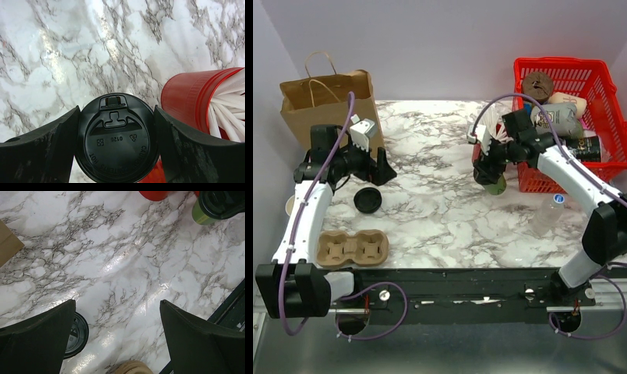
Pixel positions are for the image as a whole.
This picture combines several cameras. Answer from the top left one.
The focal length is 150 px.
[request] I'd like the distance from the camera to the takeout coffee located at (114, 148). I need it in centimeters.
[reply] 12.6 cm
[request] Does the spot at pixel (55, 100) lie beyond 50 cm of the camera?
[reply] no
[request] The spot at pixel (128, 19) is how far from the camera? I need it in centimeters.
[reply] 29.3 cm
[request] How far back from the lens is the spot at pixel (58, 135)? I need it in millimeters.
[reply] 95 mm
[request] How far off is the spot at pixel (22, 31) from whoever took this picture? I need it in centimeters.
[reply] 28.0 cm
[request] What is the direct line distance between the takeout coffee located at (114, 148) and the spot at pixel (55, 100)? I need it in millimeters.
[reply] 213 mm
